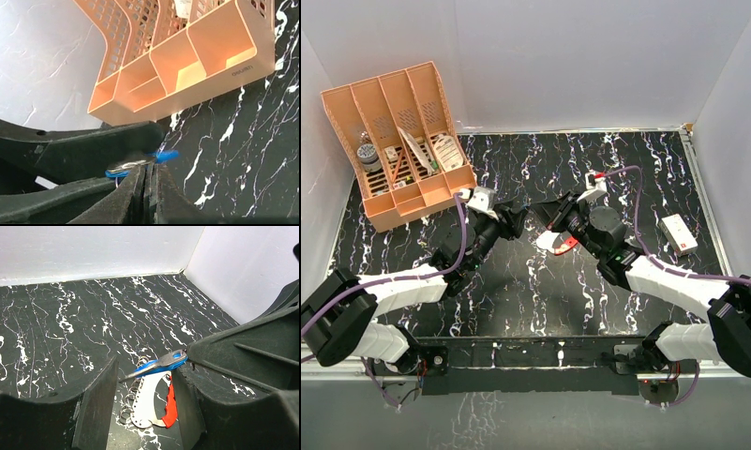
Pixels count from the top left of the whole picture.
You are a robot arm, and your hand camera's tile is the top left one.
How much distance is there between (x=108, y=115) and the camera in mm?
597

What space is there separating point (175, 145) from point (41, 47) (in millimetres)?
378

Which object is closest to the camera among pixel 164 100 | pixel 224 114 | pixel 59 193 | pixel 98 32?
pixel 59 193

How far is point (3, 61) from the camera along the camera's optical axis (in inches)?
26.48

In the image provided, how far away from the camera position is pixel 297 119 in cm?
36.3

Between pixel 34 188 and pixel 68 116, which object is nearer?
pixel 34 188

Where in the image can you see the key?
(125, 169)

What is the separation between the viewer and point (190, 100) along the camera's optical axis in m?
0.515

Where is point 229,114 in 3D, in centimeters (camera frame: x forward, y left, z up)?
(45.3, -11.0, -0.4)

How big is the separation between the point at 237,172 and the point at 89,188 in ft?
0.903

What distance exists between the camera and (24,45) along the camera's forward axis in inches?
27.19

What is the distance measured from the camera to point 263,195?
35.0cm

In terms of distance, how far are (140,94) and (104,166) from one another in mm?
368

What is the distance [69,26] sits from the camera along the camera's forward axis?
0.734m

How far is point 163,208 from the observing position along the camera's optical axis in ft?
0.285

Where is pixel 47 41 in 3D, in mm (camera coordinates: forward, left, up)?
(713, 214, 147)
